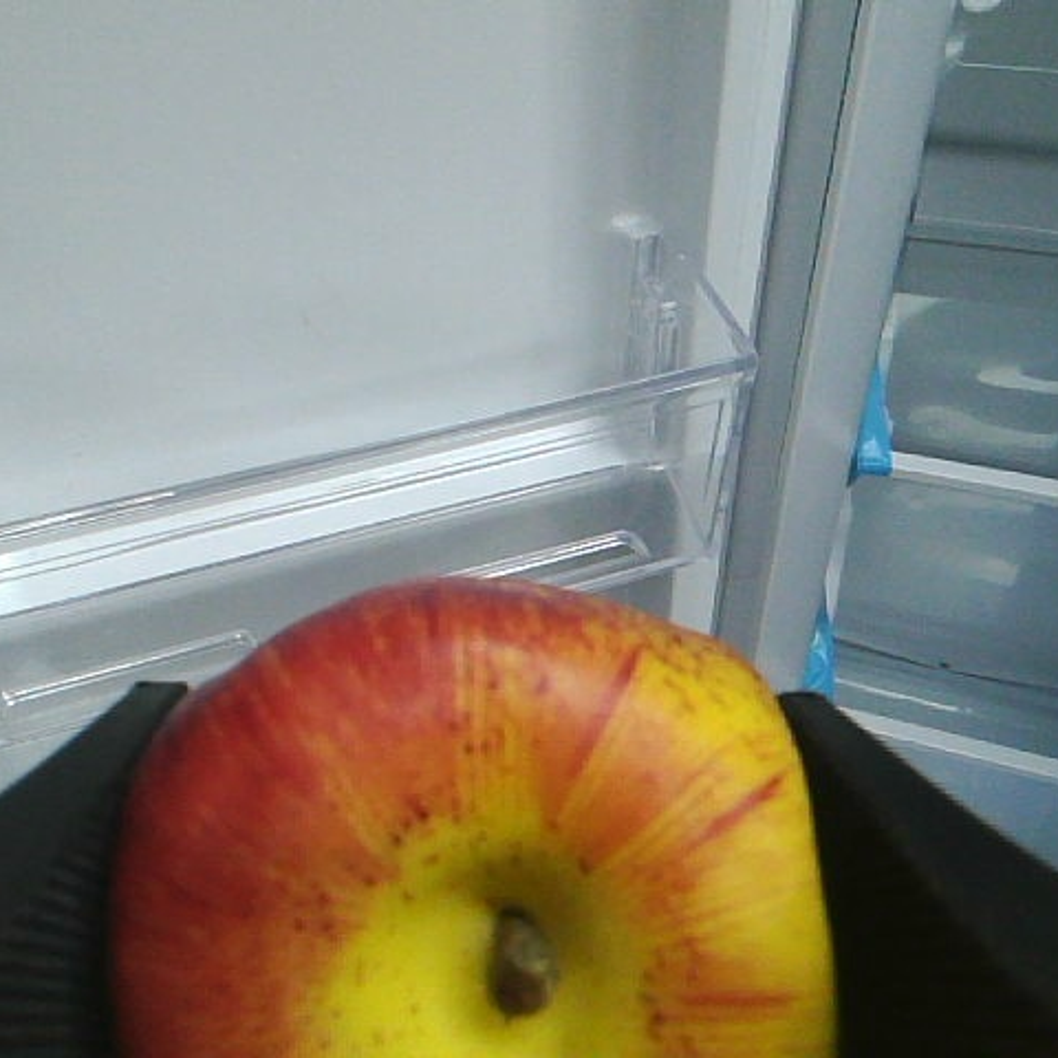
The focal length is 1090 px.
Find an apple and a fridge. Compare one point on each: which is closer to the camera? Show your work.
Apple: pixel (474, 816), depth ≈ 8.7 cm
Fridge: pixel (763, 320), depth ≈ 36.6 cm
Depths: 8.7 < 36.6
Answer: apple
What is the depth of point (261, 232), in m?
0.31
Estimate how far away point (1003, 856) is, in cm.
8.3
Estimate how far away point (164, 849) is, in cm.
8.2
